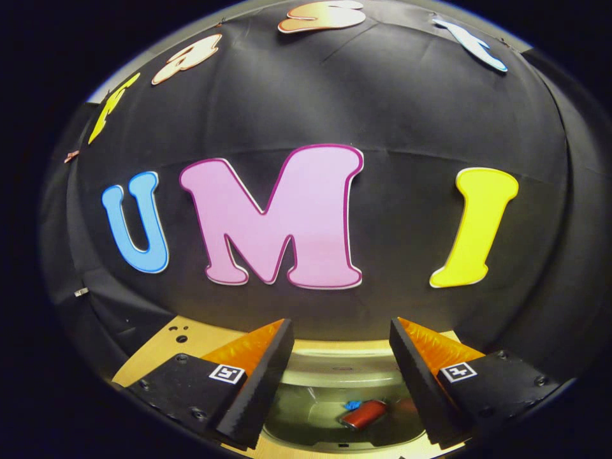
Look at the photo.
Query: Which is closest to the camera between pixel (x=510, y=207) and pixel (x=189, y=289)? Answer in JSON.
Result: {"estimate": "pixel (x=510, y=207)"}
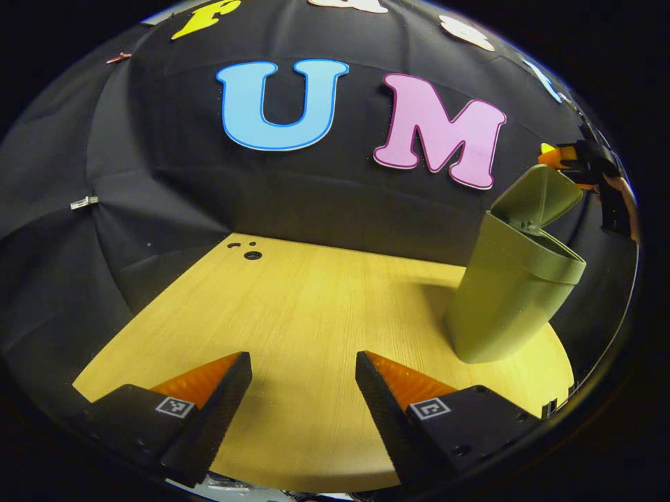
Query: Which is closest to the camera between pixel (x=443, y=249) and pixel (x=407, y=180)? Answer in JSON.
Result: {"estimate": "pixel (x=407, y=180)"}
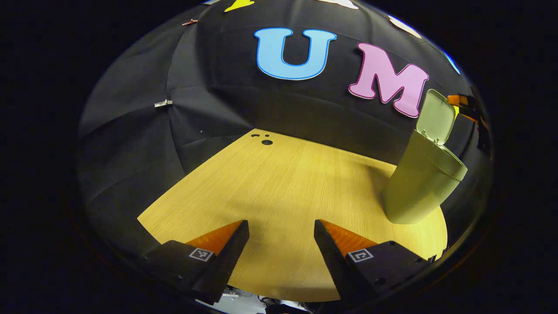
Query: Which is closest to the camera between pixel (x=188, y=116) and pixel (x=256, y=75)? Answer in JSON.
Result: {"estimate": "pixel (x=256, y=75)"}
